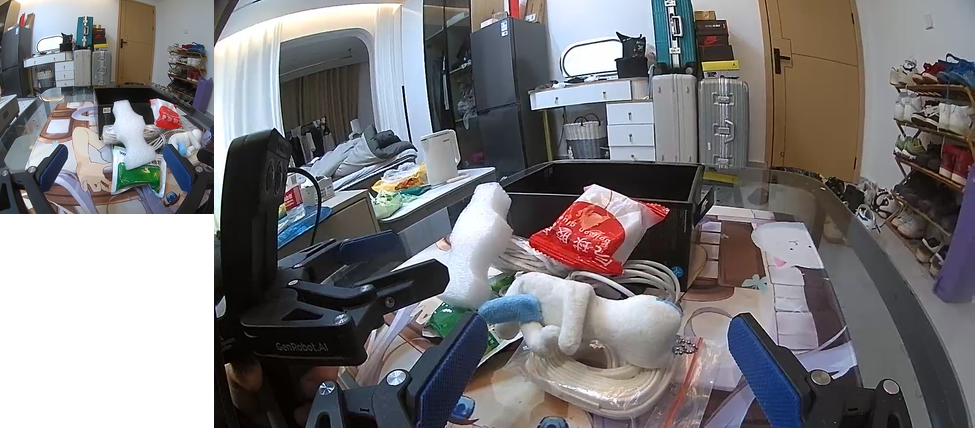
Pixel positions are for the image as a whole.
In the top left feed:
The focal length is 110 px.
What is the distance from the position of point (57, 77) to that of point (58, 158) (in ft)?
6.702

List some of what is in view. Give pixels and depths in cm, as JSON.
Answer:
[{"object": "wooden door", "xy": [136, 42], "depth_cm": 222.4}, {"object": "shoe rack", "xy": [186, 70], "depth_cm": 140.3}, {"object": "green-and-white sachet", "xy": [137, 177], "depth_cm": 11.7}, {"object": "illustrated mat", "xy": [79, 140], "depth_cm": 21.2}, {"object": "tabletop stand suitcases", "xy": [83, 68], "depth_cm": 185.8}]

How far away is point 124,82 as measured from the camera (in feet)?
8.567

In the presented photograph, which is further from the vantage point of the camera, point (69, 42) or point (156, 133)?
point (69, 42)

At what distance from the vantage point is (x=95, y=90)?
0.951 feet

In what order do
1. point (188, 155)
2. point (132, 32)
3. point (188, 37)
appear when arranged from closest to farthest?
point (188, 155) → point (188, 37) → point (132, 32)

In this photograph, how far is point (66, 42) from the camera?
1.658 metres

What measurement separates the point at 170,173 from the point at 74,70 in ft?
6.500

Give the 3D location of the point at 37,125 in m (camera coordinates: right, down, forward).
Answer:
(-0.182, 0.046, 0.253)

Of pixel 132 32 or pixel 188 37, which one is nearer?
pixel 188 37

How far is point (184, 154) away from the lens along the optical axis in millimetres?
110

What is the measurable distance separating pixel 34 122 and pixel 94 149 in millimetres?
199

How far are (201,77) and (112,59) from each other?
181.1cm

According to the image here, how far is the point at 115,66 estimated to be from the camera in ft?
7.916

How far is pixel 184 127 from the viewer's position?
0.255 m

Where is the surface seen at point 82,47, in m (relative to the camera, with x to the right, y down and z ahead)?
(-0.445, -1.029, 1.743)

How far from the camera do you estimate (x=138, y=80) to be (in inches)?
104.13

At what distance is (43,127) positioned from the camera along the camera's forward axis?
0.243m
